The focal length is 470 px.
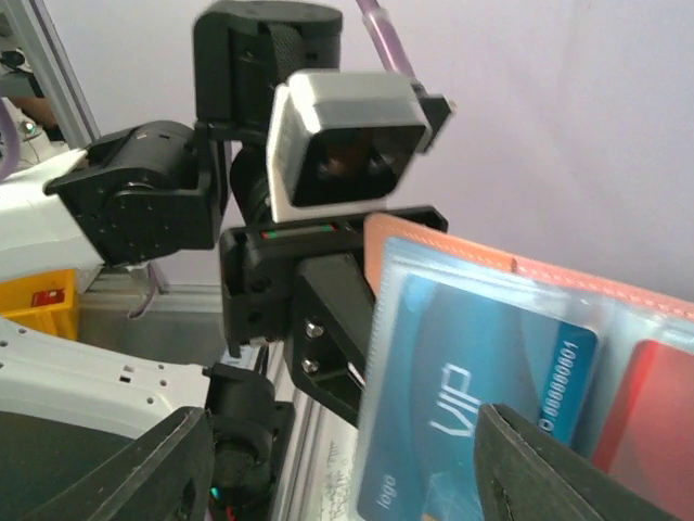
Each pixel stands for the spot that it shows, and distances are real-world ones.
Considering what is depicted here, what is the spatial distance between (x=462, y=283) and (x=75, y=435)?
588mm

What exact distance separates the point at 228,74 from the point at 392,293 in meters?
0.14

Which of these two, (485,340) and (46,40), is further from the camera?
(46,40)

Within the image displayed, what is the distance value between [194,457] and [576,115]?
54.6cm

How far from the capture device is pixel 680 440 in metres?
0.10

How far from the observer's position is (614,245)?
601 millimetres

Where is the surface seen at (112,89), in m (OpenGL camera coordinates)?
(-0.289, 0.210, -0.566)

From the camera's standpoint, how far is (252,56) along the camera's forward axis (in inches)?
8.45

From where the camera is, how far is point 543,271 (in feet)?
0.38

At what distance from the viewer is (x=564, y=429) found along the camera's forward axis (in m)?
0.11

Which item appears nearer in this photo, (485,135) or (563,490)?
(563,490)

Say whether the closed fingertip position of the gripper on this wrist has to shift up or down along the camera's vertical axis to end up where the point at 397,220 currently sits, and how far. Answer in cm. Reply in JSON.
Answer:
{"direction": "up", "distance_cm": 4.7}

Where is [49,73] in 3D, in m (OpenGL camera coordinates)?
(-0.352, 0.221, -0.541)

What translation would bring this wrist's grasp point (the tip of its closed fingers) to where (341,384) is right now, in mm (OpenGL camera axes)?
(-3, -15, -92)

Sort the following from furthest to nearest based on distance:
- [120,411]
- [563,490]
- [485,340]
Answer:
1. [120,411]
2. [485,340]
3. [563,490]

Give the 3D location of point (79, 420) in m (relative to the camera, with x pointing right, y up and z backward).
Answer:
(-0.214, -0.128, -0.365)

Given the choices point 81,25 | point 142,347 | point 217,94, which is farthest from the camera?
point 142,347

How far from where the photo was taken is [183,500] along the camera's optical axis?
7.9 cm

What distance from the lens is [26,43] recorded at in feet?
1.71

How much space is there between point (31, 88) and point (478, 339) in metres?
0.83

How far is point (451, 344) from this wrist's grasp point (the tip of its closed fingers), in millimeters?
44

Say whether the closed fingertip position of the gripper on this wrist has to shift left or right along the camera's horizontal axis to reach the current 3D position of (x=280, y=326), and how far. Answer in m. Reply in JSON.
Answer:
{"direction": "left", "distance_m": 0.029}

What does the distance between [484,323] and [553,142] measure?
48.1 centimetres

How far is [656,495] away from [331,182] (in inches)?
4.73

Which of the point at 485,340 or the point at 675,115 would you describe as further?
the point at 675,115

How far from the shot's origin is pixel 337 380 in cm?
19.0

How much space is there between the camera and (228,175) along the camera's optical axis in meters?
0.27
